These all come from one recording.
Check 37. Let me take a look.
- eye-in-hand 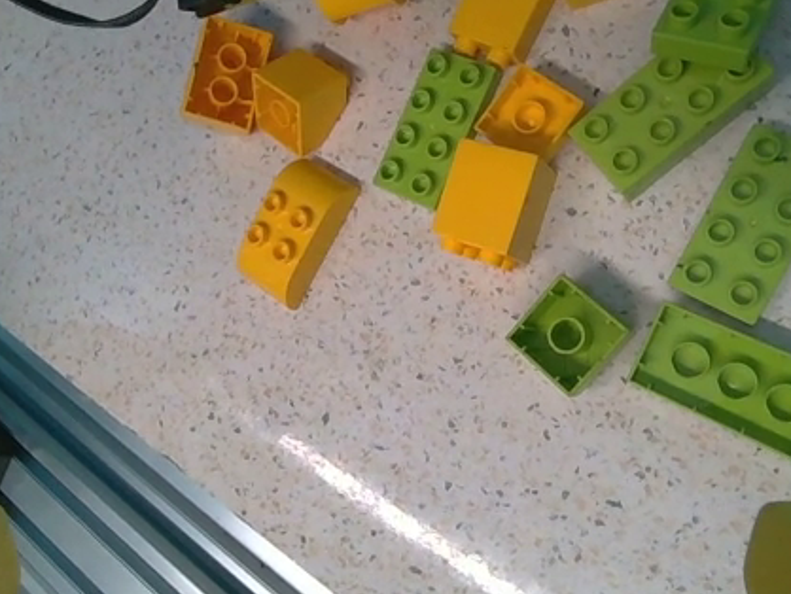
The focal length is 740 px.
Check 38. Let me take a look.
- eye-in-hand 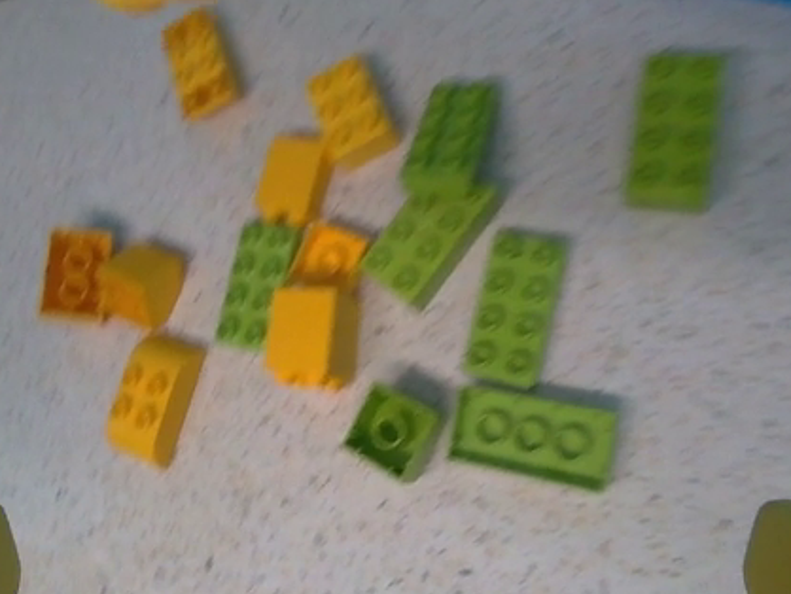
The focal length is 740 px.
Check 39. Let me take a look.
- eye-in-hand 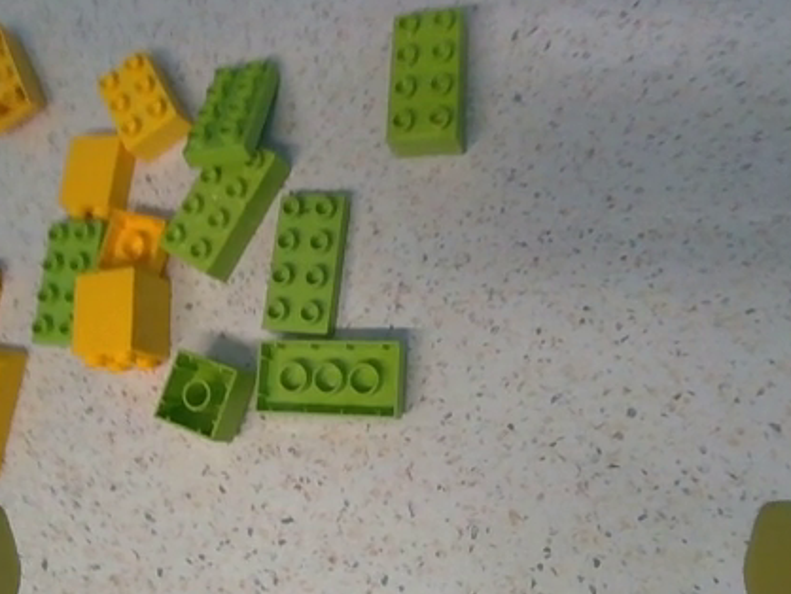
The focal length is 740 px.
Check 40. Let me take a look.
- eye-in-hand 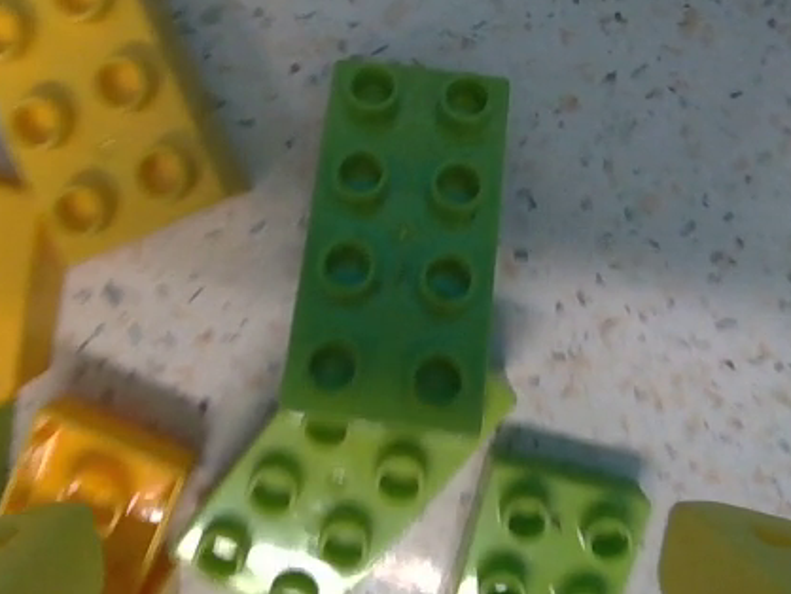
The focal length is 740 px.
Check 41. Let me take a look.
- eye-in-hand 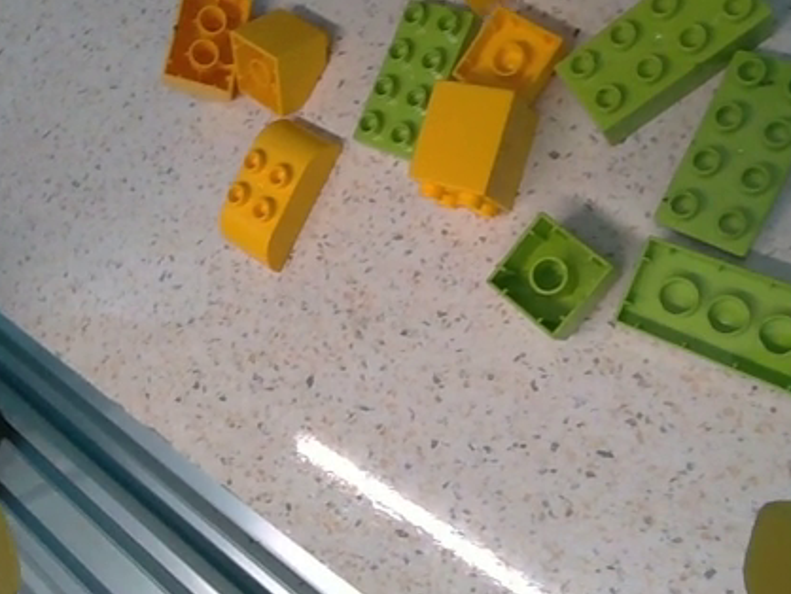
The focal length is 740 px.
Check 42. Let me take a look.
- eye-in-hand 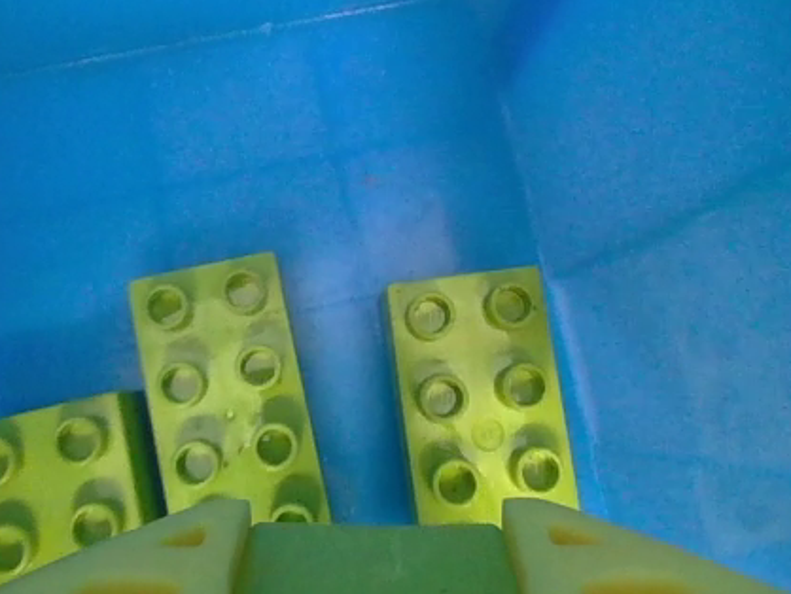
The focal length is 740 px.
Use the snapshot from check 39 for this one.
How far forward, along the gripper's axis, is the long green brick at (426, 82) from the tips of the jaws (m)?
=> 0.261
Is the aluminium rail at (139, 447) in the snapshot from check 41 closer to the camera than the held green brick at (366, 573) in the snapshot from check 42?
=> No
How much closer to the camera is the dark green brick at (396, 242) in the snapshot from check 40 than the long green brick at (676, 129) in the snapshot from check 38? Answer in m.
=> 0.179
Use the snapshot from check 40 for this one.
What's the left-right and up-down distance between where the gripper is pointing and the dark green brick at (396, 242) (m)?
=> right 0.003 / up 0.022
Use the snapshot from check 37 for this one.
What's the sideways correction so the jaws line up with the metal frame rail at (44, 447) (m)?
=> left 0.180
